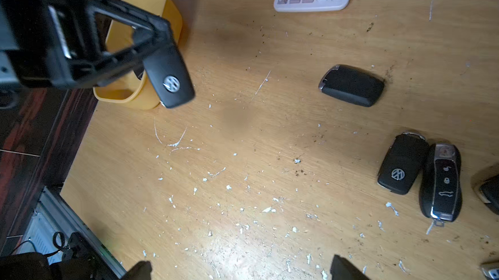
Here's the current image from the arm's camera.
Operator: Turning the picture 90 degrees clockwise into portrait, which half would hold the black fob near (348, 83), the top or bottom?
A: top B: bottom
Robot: B
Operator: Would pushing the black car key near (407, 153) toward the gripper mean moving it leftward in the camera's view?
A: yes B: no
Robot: A
